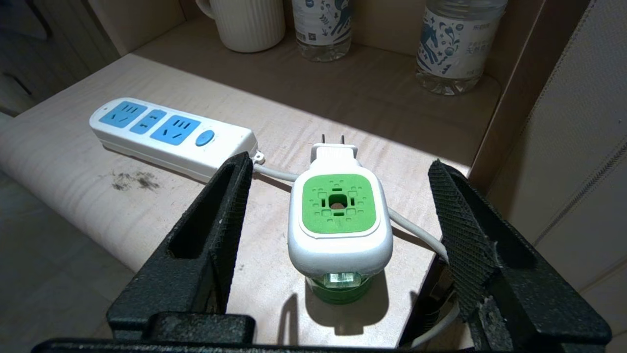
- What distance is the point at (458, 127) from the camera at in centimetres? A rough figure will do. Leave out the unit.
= 30
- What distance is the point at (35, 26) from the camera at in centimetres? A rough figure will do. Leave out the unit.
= 83
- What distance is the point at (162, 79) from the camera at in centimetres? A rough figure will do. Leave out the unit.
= 41
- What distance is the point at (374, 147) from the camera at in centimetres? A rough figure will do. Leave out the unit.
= 30
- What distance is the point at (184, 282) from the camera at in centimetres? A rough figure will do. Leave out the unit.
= 7
